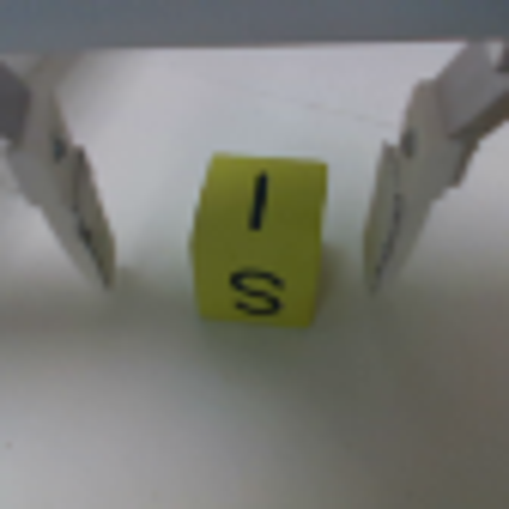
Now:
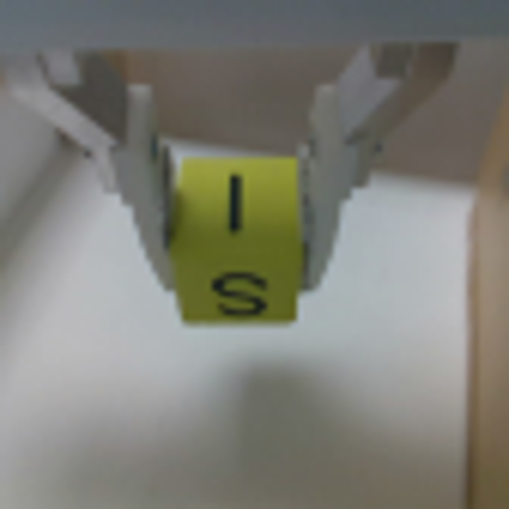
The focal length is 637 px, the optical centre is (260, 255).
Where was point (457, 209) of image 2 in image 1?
out of view
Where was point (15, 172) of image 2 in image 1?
out of view
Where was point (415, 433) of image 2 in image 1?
out of view
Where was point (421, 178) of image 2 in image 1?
out of view
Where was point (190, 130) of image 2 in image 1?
out of view
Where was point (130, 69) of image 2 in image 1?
out of view
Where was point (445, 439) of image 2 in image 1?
out of view
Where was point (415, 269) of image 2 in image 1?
out of view
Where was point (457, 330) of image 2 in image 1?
out of view
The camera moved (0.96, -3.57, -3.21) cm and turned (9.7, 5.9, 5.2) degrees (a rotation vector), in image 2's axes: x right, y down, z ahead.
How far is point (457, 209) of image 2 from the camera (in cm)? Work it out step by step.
Same point in image 1: out of view, so can't triangulate
Estimated depth ≈ 33.4 cm
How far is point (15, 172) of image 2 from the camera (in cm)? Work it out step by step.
Same point in image 1: out of view, so can't triangulate
Estimated depth ≈ 31.0 cm
